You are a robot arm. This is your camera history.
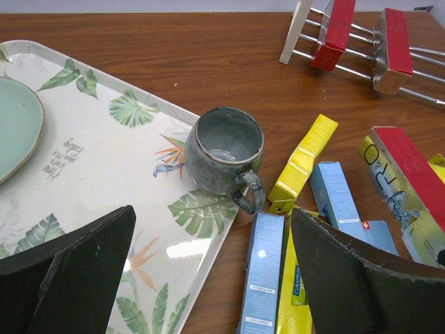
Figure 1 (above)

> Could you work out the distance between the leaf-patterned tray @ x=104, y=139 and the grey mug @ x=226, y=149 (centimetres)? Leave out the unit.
17
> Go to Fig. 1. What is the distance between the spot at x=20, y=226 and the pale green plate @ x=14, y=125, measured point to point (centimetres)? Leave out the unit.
14
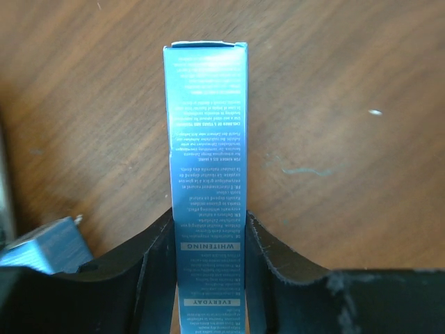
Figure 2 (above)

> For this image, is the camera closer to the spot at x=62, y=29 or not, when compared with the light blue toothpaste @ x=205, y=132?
nope
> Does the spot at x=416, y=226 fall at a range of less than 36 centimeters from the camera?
yep
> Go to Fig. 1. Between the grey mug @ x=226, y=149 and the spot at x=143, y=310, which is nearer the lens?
spot at x=143, y=310
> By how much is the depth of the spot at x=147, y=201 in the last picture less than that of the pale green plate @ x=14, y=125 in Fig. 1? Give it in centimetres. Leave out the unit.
17
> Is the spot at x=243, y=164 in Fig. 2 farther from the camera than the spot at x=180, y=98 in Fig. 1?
nope
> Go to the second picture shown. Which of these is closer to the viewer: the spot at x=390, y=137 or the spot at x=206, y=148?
spot at x=206, y=148
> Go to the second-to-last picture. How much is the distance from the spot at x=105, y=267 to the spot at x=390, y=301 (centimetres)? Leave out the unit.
10
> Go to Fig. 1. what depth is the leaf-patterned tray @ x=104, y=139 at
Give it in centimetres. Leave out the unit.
37
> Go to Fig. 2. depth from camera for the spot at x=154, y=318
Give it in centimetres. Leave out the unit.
9
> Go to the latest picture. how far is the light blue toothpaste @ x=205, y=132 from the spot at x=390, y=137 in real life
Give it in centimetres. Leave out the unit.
13
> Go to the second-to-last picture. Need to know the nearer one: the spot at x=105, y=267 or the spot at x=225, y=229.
spot at x=105, y=267
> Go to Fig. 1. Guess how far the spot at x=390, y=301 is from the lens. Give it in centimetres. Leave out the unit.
6
